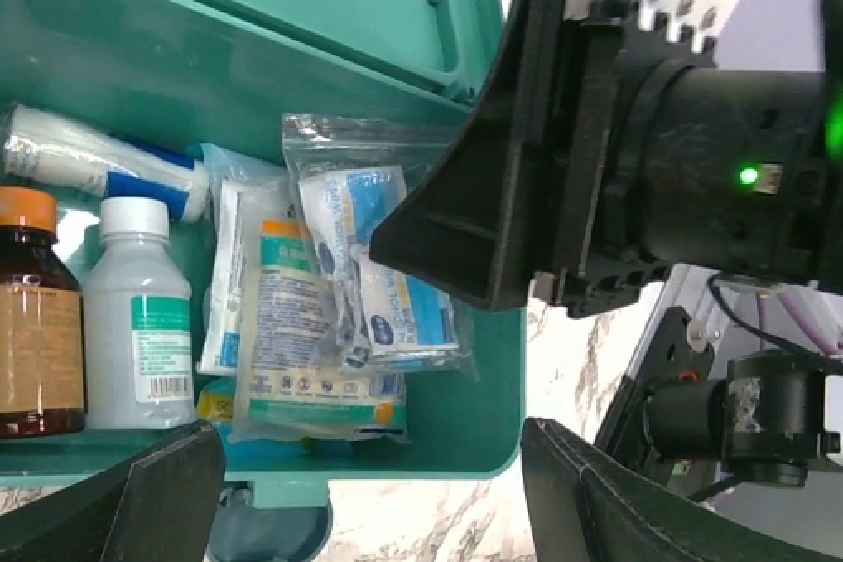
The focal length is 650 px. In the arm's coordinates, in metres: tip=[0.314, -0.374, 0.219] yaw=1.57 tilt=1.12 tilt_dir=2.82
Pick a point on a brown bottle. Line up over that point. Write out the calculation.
Brown bottle: pixel (19, 302)
Spot straight below the gripper: (157, 442)
Offset right in the image ≈ -0.065 m
Offset up in the image ≈ 0.052 m
Image right, in the arm's axes = (cos(yaw), sin(yaw)) = (cos(1.57), sin(1.57)) = (0.001, 1.000)
Image up, in the arm's axes = (-sin(yaw), cos(yaw)) = (-1.000, 0.001)
Move = offset right × image right + offset up × image up = -0.065 × (0.001, 1.000) + 0.052 × (-1.000, 0.001) = (-0.052, -0.065) m
New position = tip + move = (0.314, -0.374) + (-0.052, -0.065) = (0.262, -0.439) m
Length of the move = √((-0.052)² + (-0.065)²) = 0.083 m
Lined up before the move (within 0.02 m)? 0.083 ≥ 0.02, so no
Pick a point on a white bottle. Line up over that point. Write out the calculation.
White bottle: pixel (136, 292)
Spot straight below the gripper: (157, 442)
Offset right in the image ≈ -0.023 m
Offset up in the image ≈ 0.061 m
Image right, in the arm's axes = (cos(yaw), sin(yaw)) = (cos(1.57), sin(1.57)) = (0.001, 1.000)
Image up, in the arm's axes = (-sin(yaw), cos(yaw)) = (-1.000, 0.001)
Move = offset right × image right + offset up × image up = -0.023 × (0.001, 1.000) + 0.061 × (-1.000, 0.001) = (-0.061, -0.023) m
New position = tip + move = (0.314, -0.374) + (-0.061, -0.023) = (0.253, -0.397) m
Length of the move = √((-0.061)² + (-0.023)²) = 0.065 m
Lined up before the move (within 0.02 m)? 0.065 ≥ 0.02, so no
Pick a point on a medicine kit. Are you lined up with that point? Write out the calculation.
Medicine kit: pixel (148, 57)
Spot straight below the gripper: (157, 442)
Offset right in the image ≈ -0.032 m
Offset up in the image ≈ 0.140 m
Image right, in the arm's axes = (cos(yaw), sin(yaw)) = (cos(1.57), sin(1.57)) = (0.001, 1.000)
Image up, in the arm's axes = (-sin(yaw), cos(yaw)) = (-1.000, 0.001)
Move = offset right × image right + offset up × image up = -0.032 × (0.001, 1.000) + 0.140 × (-1.000, 0.001) = (-0.140, -0.032) m
New position = tip + move = (0.314, -0.374) + (-0.140, -0.032) = (0.174, -0.406) m
Length of the move = √((-0.140)² + (-0.032)²) = 0.144 m
Lined up (within 0.02 m)? 0.144 ≥ 0.02, so no
